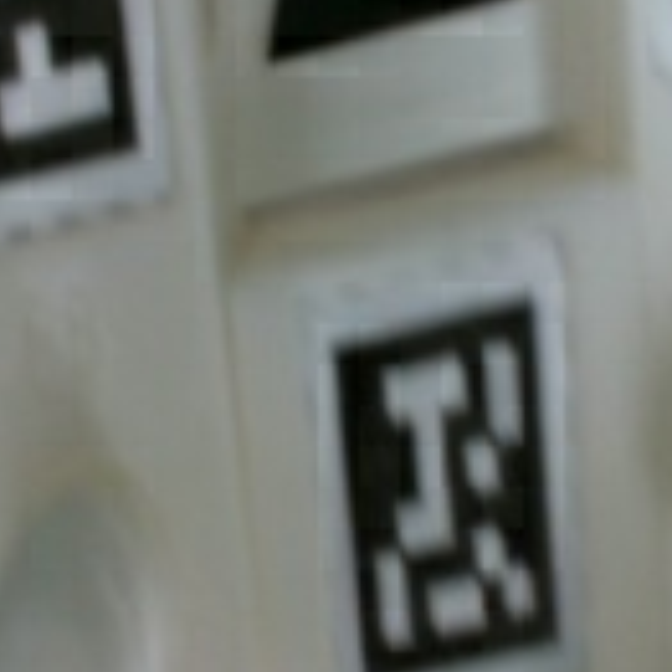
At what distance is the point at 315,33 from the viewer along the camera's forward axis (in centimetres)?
16.6

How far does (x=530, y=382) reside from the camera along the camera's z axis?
9.3cm

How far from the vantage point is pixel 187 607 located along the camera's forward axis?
8.0 cm

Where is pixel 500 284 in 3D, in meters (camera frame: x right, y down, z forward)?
(0.018, -0.003, 0.091)

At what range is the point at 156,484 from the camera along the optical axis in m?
0.080

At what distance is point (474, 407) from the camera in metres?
0.093

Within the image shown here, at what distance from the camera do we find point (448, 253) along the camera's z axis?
0.090 meters

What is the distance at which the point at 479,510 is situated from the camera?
0.307ft

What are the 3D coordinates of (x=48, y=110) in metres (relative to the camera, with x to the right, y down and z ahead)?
(-0.027, -0.012, 0.077)

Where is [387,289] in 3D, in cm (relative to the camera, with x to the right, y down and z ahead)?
(0.6, -0.3, 9.1)

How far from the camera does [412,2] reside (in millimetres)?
167

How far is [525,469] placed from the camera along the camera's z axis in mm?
93
